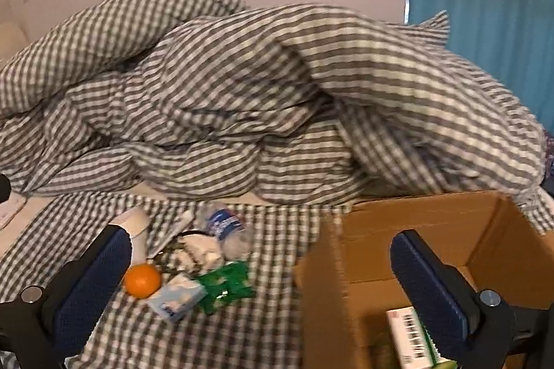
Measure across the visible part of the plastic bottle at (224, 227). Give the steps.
True span ~ 10.4 cm
Edges: (206, 204), (247, 255)
Span in the image = sqrt((247 - 206)**2 + (255 - 204)**2) = 65 px
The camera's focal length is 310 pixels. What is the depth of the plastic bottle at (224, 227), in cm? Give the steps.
Distance = focal length * true span / span in the image = 310 * 10.4 / 65 = 49.6 cm
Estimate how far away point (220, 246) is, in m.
0.436
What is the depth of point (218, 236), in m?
0.443
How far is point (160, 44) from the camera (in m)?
0.571
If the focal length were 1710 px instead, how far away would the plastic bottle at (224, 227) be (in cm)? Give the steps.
Distance = focal length * true span / span in the image = 1710 * 10.4 / 65 = 273.6 cm
